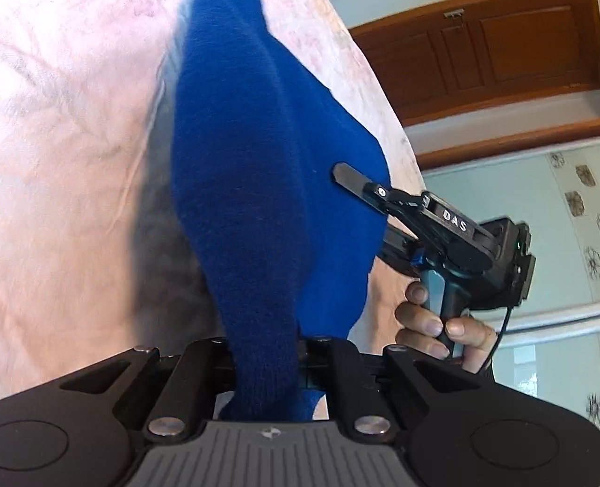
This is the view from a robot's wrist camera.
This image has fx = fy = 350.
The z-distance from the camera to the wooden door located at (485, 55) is 1903 millimeters.
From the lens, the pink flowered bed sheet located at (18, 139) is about 92 millimeters away.
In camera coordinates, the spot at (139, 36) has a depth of 139 millimeters.
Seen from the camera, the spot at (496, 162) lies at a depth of 1363 millimeters.
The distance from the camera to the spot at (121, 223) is 126 millimeters.
